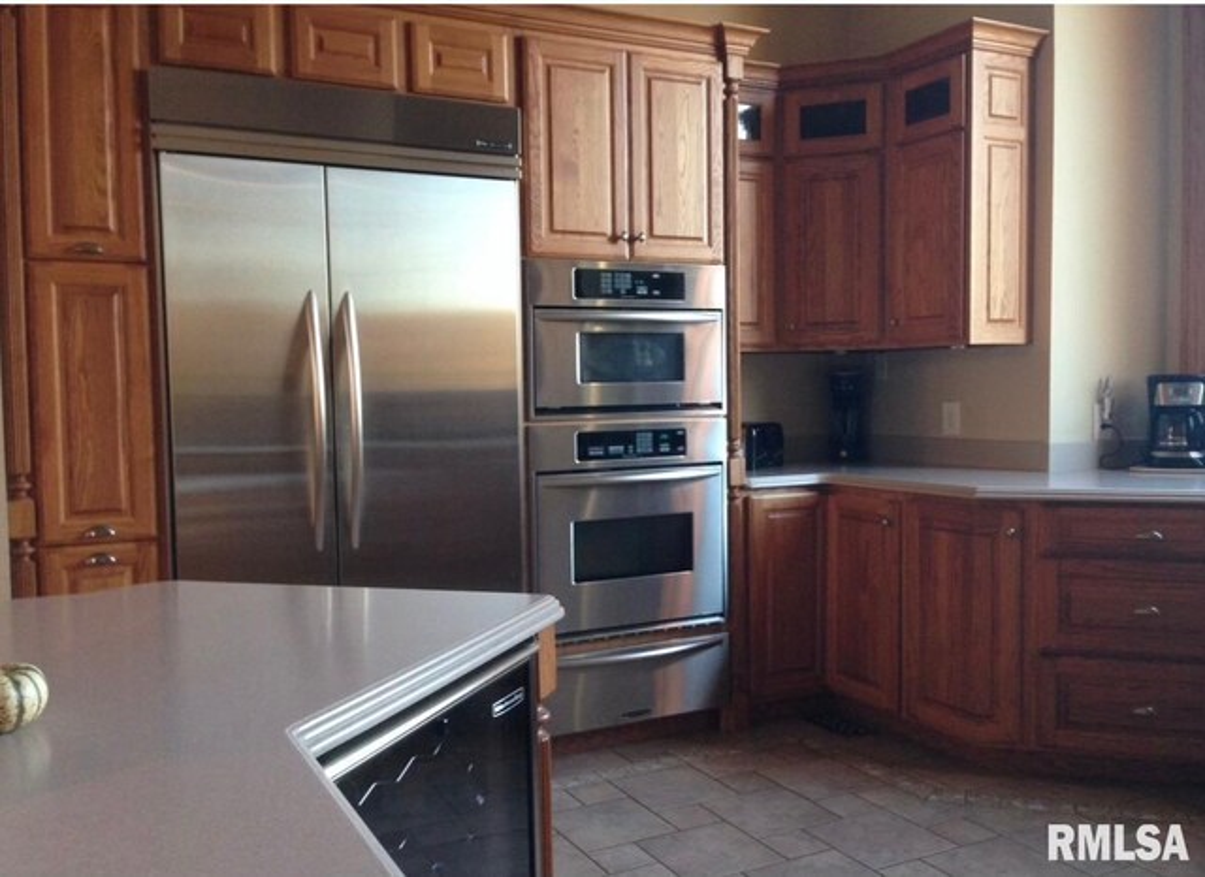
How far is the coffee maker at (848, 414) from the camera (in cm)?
423.8
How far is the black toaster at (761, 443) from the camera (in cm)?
400.8
